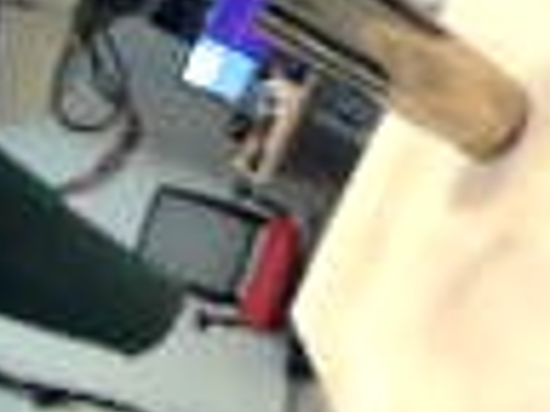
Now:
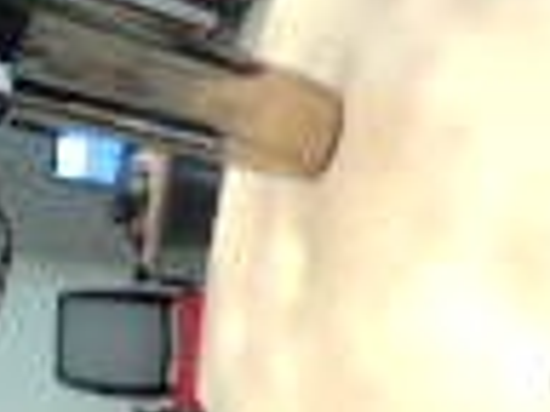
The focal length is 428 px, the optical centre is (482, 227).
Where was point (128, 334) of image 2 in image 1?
[212, 241]
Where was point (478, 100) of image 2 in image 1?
out of view
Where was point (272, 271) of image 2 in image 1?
[414, 224]
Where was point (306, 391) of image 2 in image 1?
[426, 332]
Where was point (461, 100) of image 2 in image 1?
out of view
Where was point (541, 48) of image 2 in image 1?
out of view
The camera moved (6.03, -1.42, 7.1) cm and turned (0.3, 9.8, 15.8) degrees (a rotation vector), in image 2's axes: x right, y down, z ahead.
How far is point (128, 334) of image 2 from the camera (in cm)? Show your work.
Same point in image 1: (212, 241)
Lens distortion: too large to triangulate
Depth by eye ≈ 140.4 cm
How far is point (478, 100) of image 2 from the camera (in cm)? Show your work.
Same point in image 1: out of view, so can't triangulate
Depth by eye ≈ 26.8 cm
